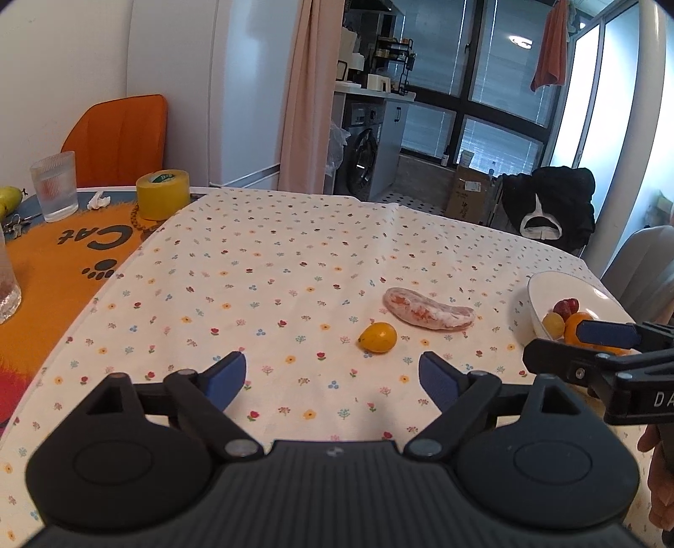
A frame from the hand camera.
Query: The peeled pink pomelo segment is how far from the camera?
Result: About 0.261 m.
Query: Is a small yellow fruit visible? True or false?
Result: True.
Query: Is pixel column 81, row 143 nearer the camera than pixel column 484, row 176, or is it the reverse?
Result: Pixel column 81, row 143 is the nearer one.
Query: Between pixel column 447, row 421 and the yellow tape roll, which is at greater depth?
Result: Farther: the yellow tape roll
Query: Locate the orange chair and estimate the distance from the camera (metres).
Result: column 115, row 134, 0.759 m
